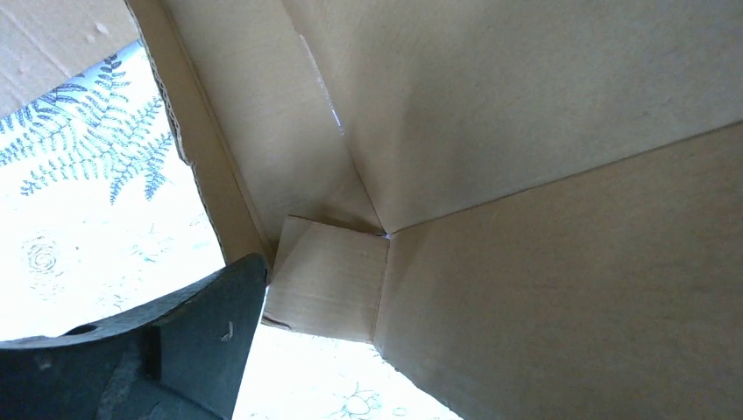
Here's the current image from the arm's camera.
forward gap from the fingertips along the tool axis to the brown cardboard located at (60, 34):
115mm.
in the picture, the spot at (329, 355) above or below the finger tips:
Below.
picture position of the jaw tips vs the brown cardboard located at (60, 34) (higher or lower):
Lower.
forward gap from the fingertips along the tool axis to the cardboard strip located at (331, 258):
21mm.
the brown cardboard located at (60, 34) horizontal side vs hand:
Left.
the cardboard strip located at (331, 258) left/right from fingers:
Left 21mm.
